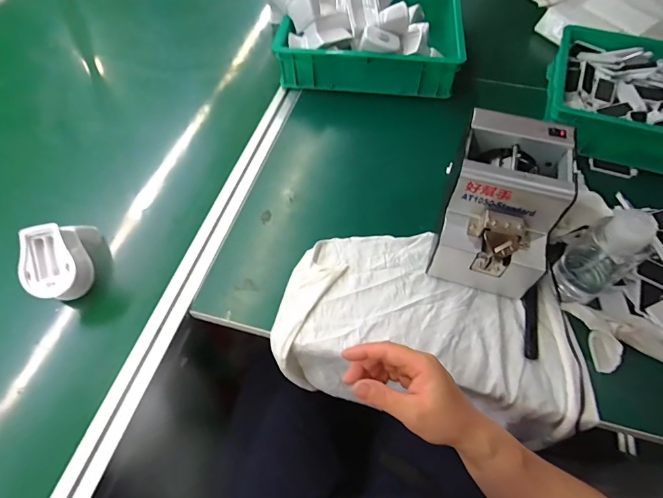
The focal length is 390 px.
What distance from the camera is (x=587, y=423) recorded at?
1.417 ft

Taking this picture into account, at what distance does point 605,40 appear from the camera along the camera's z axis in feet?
2.34

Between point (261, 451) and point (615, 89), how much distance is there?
82.6 cm

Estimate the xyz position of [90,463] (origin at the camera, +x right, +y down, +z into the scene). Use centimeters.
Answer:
(-26.0, 23.2, 41.7)

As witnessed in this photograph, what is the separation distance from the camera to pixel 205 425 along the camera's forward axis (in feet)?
1.80

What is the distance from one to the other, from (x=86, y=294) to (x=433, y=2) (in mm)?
809

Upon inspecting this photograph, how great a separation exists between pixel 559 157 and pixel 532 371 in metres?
0.25

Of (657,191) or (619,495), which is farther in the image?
(619,495)

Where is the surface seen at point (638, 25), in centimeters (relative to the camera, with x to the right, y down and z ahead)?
(58.2, -42.3, 73.2)

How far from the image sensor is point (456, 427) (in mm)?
357

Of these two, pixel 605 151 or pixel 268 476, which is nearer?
pixel 268 476

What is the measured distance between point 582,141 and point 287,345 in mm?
569

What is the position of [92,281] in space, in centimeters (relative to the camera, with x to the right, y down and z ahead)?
(-32.5, 4.4, 52.4)

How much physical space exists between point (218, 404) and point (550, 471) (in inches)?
16.51

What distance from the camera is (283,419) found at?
0.56m

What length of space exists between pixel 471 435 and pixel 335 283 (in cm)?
23.9

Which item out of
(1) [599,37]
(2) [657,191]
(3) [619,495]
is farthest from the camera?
(3) [619,495]

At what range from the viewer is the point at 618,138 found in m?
0.62

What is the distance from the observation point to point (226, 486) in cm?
51.4

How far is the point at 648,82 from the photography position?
671 millimetres

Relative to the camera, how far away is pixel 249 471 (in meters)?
0.53

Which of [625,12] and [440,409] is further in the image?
[625,12]

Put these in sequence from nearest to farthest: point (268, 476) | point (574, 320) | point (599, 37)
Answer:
1. point (574, 320)
2. point (268, 476)
3. point (599, 37)
